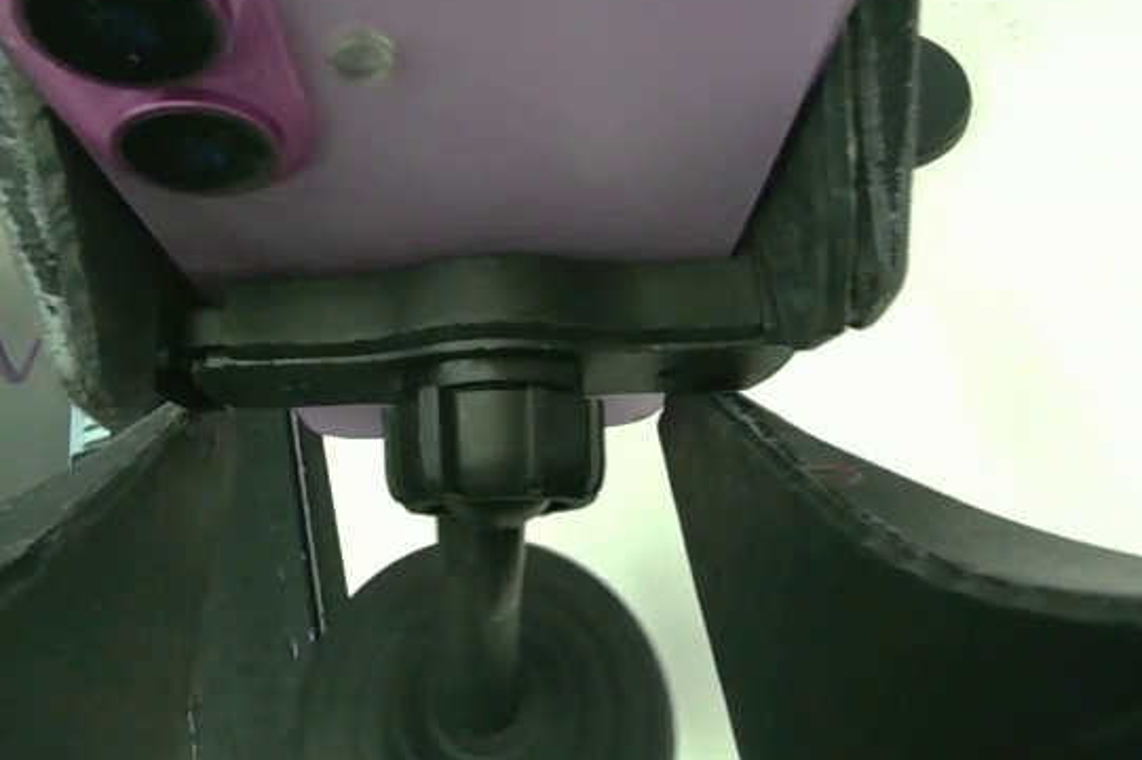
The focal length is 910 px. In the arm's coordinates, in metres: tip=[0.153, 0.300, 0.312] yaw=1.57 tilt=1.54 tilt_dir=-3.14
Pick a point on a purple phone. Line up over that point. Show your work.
Purple phone: at (414, 9)
Going straight down, the gripper lands at: (585, 744)
Offset right in the picture ≈ 0.014 m (measured parallel to the ground, though from here the point appears left of the landing spot)
Offset up in the picture ≈ -0.018 m (measured parallel to the ground, though from here the point appears above the landing spot)
Picture right, in the arm's axes = (cos(yaw), sin(yaw)) = (cos(1.57), sin(1.57)) = (0.001, 1.000)
Picture up, in the arm's axes = (-sin(yaw), cos(yaw)) = (-1.000, 0.001)
Move = offset right × picture right + offset up × picture up = 0.014 × (0.001, 1.000) + (-0.018) × (-1.000, 0.001) = (0.018, 0.014) m
New position = tip + move = (0.153, 0.300) + (0.018, 0.014) = (0.171, 0.314) m
Distance to move = √(0.018² + 0.014²) = 0.023 m
Already lined up (within 0.02 m)? 0.023 ≥ 0.02, so no
